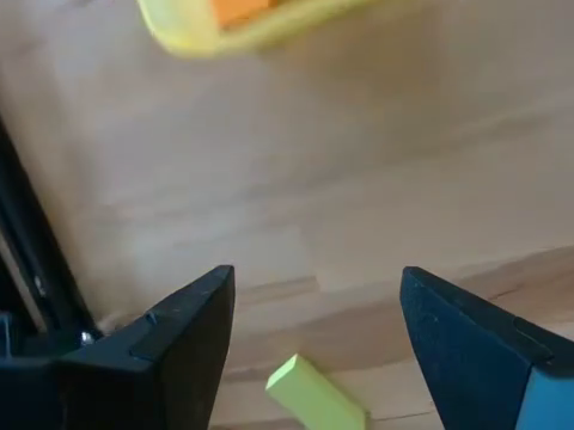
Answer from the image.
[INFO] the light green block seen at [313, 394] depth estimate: 9.7 inches
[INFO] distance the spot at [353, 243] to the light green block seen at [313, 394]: 4.1 inches
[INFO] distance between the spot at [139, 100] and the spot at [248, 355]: 6.9 inches
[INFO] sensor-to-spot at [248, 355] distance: 10.3 inches
